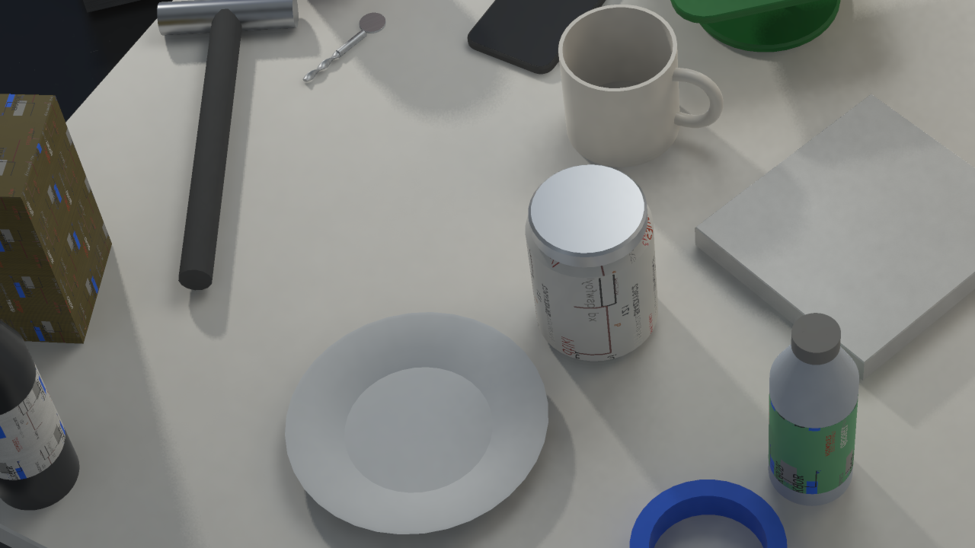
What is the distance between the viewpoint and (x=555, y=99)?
1655 mm

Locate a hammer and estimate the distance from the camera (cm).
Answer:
[215, 111], 164.7 cm

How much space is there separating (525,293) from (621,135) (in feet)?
0.460

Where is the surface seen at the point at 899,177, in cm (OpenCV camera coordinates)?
(29.8, -7.0, 154.7)

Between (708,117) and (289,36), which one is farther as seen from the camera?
(289,36)

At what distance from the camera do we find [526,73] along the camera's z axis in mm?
1674

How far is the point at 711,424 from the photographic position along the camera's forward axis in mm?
1461

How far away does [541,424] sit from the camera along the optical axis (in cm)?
145.6

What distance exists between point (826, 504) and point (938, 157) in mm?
294

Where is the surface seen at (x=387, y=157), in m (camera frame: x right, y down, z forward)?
(-0.076, -0.089, 1.635)

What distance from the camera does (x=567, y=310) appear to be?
4.769 feet

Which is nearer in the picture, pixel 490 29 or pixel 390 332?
pixel 390 332

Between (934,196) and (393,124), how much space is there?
0.415 meters

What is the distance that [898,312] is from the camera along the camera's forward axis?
1.476 meters

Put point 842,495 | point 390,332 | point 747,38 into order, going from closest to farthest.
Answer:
point 842,495
point 390,332
point 747,38

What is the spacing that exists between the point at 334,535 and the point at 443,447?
0.317 ft

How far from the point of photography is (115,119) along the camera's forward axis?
1687mm

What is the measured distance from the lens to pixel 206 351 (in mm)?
1540
